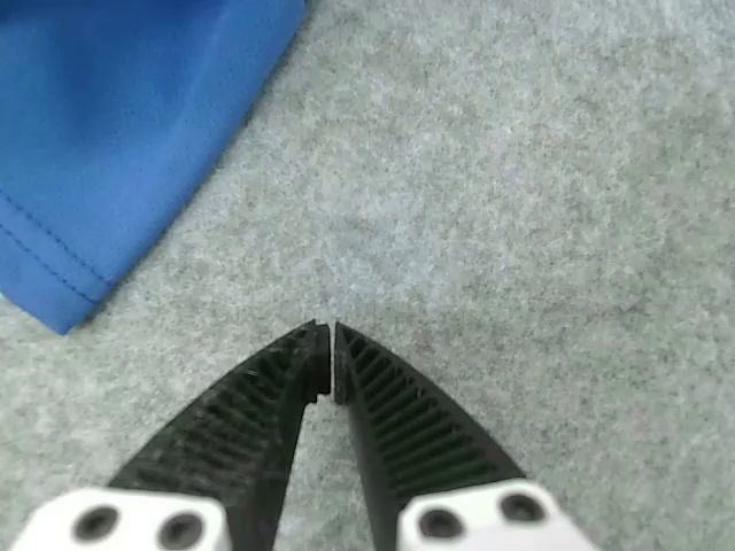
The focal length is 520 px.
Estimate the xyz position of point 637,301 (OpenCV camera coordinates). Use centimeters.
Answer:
(7.2, 0.8, 13.6)

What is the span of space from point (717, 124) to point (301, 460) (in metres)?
0.140

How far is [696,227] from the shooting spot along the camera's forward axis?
137mm

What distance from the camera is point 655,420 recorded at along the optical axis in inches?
5.32

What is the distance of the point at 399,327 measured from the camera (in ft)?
0.442

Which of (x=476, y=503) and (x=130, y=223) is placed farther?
(x=130, y=223)

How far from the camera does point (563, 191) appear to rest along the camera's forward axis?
13.7 centimetres

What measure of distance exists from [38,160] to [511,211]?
4.78 inches

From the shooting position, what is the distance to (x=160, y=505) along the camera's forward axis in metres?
0.074

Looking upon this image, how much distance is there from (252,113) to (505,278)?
0.079 meters

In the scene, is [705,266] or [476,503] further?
[705,266]

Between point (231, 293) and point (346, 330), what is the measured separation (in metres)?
0.033

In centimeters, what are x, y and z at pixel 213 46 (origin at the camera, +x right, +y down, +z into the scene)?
(-3.7, -5.6, 13.2)

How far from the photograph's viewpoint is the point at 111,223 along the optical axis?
132mm

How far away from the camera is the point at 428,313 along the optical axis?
135 millimetres

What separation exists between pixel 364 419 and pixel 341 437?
0.125ft

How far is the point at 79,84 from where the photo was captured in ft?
0.435

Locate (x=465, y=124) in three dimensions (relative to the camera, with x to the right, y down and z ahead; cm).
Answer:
(2.7, -3.8, 13.8)

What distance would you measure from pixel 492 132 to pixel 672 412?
0.283 ft

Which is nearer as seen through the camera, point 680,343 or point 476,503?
point 476,503

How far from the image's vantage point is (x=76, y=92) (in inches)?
5.22

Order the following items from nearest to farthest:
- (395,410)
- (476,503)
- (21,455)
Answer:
(476,503) → (395,410) → (21,455)

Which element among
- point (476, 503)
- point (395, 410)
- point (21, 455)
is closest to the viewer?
point (476, 503)
